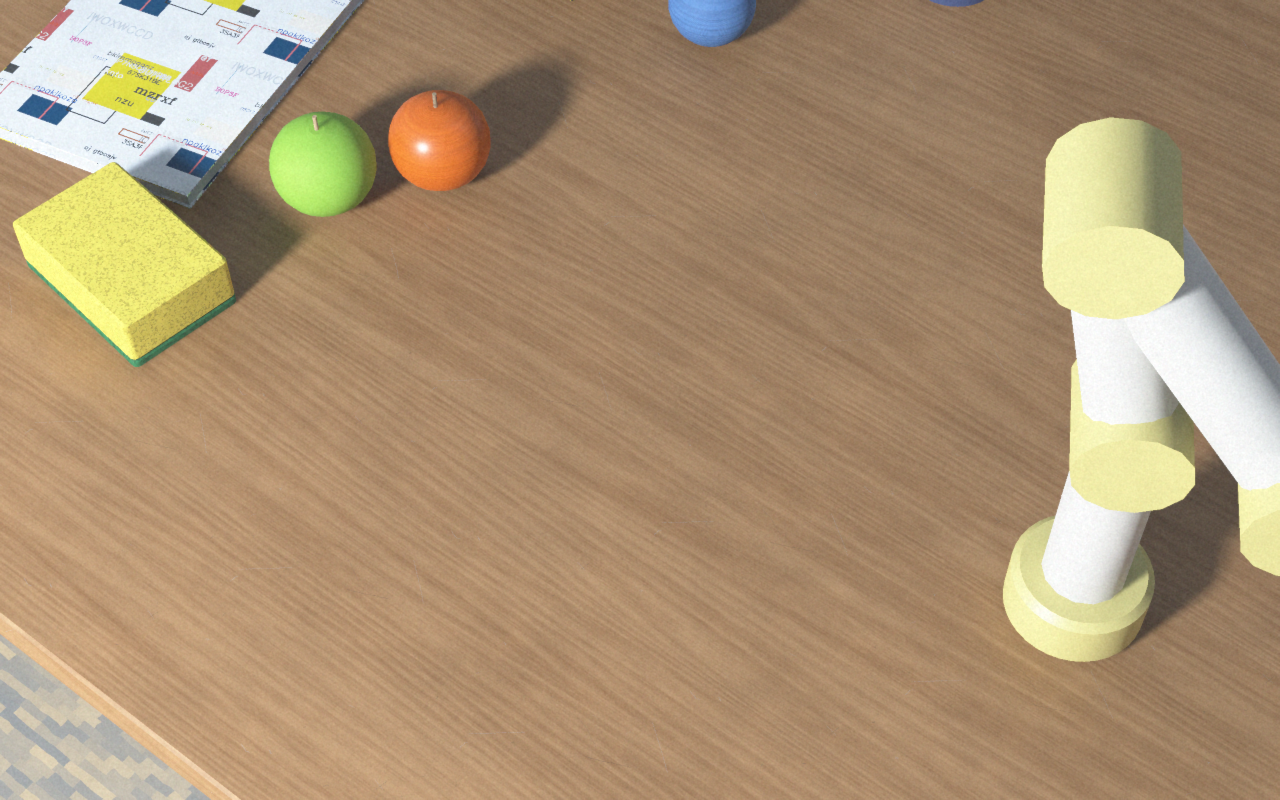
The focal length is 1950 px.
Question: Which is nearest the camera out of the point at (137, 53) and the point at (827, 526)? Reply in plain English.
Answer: The nearer one is the point at (827, 526).

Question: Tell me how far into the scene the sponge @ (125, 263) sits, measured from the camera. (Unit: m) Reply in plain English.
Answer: I'd estimate 1.112 metres.

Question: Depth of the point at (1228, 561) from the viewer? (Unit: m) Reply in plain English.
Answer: 1.035 metres, roughly.

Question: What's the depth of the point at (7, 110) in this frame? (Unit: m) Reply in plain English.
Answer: Close to 1.225 metres.

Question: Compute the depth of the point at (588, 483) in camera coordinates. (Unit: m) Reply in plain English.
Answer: Estimated at 1.066 metres.

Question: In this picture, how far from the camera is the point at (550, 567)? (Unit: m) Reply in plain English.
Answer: It's 1.033 metres away.

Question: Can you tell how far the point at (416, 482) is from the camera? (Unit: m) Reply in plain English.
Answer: Looks like 1.066 metres.

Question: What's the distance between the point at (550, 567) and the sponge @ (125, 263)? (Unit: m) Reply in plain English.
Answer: Just about 0.307 metres.

